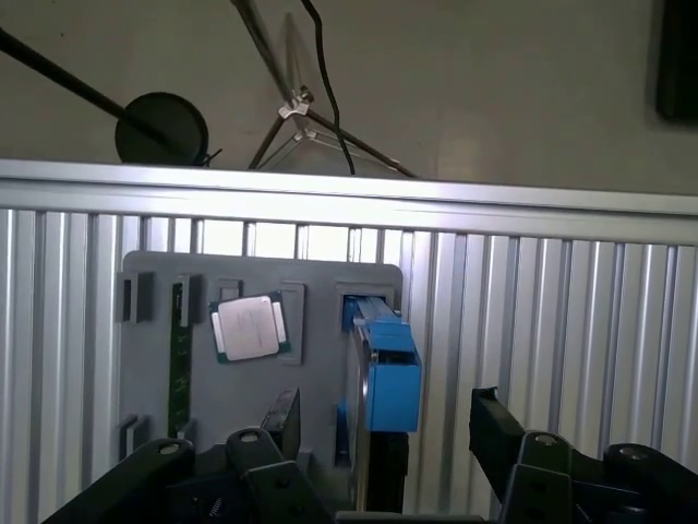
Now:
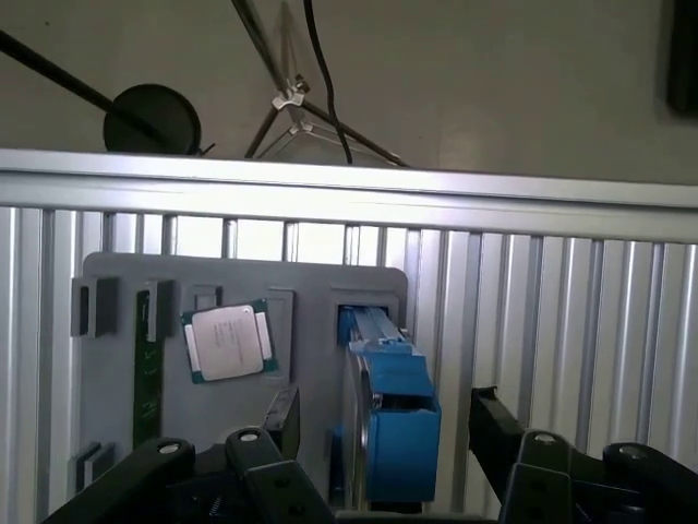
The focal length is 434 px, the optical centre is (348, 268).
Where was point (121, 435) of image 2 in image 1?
[157, 407]
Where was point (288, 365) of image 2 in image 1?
[300, 347]
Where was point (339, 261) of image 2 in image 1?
[344, 259]
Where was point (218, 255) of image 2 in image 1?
[239, 254]
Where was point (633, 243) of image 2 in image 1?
[597, 244]
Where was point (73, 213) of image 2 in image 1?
[114, 217]
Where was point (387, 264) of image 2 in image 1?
[385, 261]
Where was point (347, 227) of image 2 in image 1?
[350, 229]
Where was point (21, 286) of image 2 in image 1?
[69, 280]
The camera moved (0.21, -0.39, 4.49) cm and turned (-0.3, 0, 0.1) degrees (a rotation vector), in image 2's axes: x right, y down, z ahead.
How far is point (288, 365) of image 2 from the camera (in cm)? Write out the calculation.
Match in image 1: (300, 347)
Lens distortion: small
Without the rotation = (300, 347) rotated by (0.3, 0, -0.1) degrees = (300, 345)
Shift in y = 345 - 365 = -20 px
Pixels from centre = 345 - 268 = 77 px
Depth = (focal length * move down - pixels from centre * move ahead) / shift = (434 * (-0.39) - 77 * 4.49) / (-20) = (-169.26 - 345.73) / (-20) = -514.99 / (-20) = 25.7 cm
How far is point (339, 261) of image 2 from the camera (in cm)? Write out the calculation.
Match in image 1: (344, 259)
Lens distortion: small
Without the rotation = (344, 259) rotated by (0.3, 0, -0.1) degrees = (344, 257)
Shift in x = 344 - 339 = 5 px, too small to triangulate
Depth by eye: about 28.4 cm
